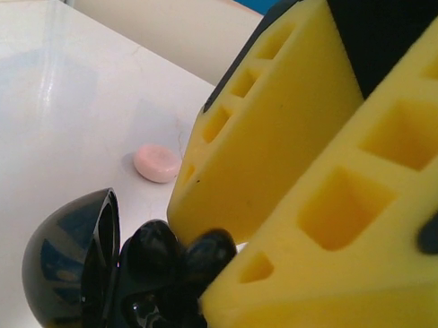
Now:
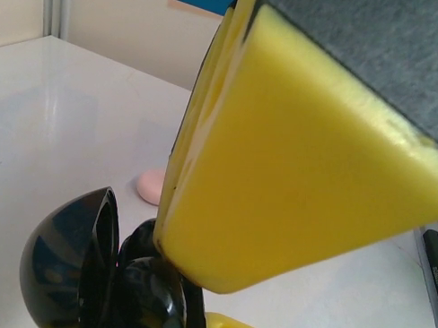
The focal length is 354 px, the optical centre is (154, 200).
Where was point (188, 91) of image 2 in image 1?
[193, 77]
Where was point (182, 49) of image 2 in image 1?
[190, 33]
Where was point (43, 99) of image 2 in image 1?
[43, 61]
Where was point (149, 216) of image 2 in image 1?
[143, 192]
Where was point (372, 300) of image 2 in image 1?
hidden
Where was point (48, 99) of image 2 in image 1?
[49, 62]
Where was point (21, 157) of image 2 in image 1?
[15, 115]
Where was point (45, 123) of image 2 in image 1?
[43, 85]
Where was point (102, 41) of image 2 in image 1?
[109, 14]
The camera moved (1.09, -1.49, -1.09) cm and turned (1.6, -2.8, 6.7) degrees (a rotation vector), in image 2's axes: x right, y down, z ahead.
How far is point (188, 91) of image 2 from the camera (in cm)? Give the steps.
Match in image 1: (193, 77)
Lens distortion: small
With the camera's turn undone = (193, 77) rotated by (-1.6, 2.8, -6.7) degrees = (196, 83)
Shift in x = 196 − 188 = 8 px, too small to triangulate
Estimated depth ≈ 64.9 cm
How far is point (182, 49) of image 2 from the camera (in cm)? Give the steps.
Match in image 1: (190, 33)
Lens distortion: small
With the camera's turn undone = (190, 33) rotated by (-1.6, 2.8, -6.7) degrees = (188, 40)
Shift in y = 40 − 49 = -9 px, too small to triangulate
Estimated depth ≈ 68.6 cm
